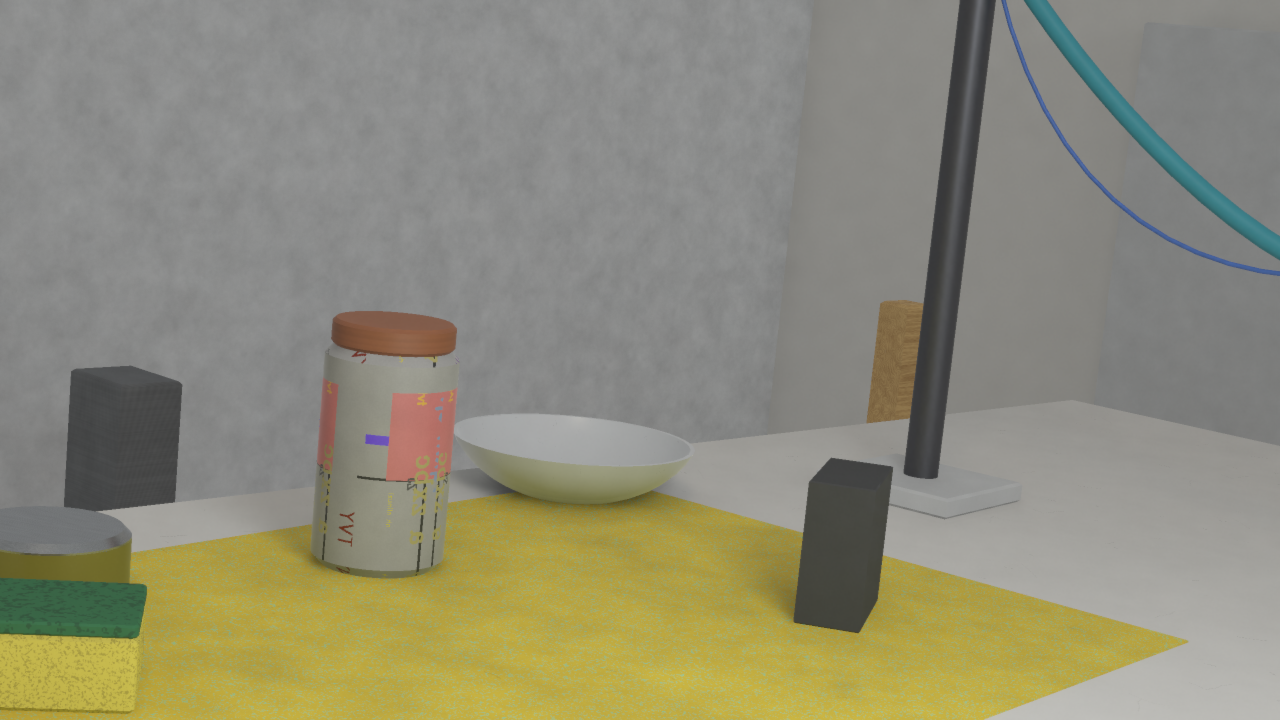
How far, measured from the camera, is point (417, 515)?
1137 millimetres

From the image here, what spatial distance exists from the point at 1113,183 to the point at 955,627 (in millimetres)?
3062

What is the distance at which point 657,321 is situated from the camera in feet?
14.738

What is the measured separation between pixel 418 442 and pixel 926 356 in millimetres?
484

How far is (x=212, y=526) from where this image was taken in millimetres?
1221

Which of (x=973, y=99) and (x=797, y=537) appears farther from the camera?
(x=973, y=99)

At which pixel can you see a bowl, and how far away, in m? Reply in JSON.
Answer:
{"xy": [572, 448], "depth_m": 1.464}

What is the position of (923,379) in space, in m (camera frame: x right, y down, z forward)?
(0.206, 0.014, 1.483)

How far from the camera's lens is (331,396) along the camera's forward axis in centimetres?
113.2

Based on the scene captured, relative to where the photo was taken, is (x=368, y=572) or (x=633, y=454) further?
(x=633, y=454)

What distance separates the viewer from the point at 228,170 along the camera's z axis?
369.1 cm

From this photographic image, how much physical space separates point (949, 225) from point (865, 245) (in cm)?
311.3

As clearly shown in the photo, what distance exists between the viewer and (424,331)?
1123mm

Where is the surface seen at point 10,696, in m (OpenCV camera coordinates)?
(-0.270, 0.145, 0.877)

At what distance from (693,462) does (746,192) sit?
3.106 meters

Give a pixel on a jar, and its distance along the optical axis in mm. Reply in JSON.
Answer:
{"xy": [385, 444], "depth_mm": 1122}

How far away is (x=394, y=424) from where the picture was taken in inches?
44.15

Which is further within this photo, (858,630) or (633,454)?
(633,454)

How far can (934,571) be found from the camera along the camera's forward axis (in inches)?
50.33
